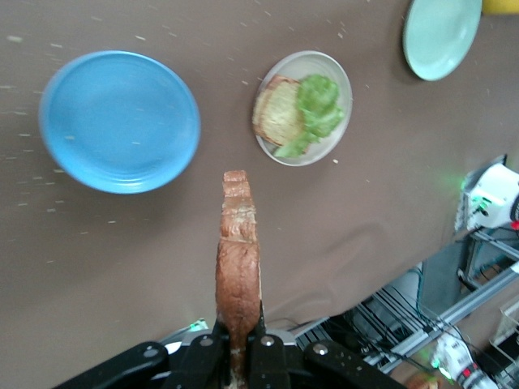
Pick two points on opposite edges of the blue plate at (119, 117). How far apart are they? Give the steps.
True size ≈ 19.5 cm
Edge pixels: (119, 51), (119, 193)
Size in the image = 193 - 51 = 142 px
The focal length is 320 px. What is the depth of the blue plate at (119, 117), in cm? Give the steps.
Distance = focal length · true size / size in the image = 320 · 19.5 / 142 = 43.9 cm
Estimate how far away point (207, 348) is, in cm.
11.2
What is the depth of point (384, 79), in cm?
63.2
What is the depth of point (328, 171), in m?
0.671
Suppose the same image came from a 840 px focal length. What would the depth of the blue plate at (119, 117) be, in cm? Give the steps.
Distance = focal length · true size / size in the image = 840 · 19.5 / 142 = 115.4 cm
